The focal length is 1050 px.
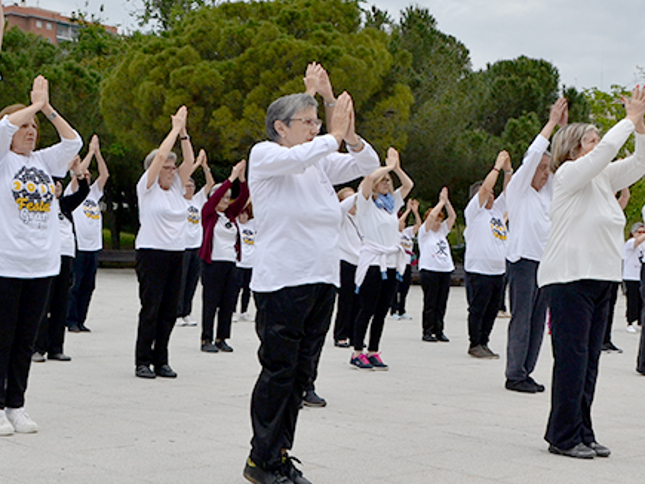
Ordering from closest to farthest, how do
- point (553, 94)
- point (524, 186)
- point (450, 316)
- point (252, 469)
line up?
point (252, 469), point (524, 186), point (450, 316), point (553, 94)

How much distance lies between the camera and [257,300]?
5.17 meters

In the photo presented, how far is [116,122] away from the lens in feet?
105

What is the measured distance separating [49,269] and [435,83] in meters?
30.6

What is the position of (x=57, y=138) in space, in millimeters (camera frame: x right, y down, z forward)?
(-8206, -3213, 33632)

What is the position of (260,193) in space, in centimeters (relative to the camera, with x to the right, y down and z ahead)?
(-30, -24, 522)

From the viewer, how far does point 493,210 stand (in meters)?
11.8

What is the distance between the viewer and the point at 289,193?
204 inches

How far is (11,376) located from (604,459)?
11.7 ft

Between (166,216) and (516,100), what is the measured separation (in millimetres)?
35853

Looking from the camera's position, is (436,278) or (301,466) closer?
(301,466)

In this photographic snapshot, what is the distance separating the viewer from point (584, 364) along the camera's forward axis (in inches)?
233

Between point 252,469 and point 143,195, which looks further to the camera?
point 143,195

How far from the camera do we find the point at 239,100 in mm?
29684

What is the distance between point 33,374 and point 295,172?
5.27 metres

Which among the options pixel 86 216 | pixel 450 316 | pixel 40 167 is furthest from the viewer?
pixel 450 316

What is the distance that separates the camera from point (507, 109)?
143 feet

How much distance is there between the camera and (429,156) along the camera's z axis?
33413mm

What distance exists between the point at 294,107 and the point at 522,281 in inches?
192

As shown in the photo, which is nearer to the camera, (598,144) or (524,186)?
(598,144)

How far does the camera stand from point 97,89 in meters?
36.1

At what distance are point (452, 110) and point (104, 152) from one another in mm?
12391

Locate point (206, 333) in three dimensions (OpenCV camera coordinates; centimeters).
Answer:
(-127, 101, 1189)
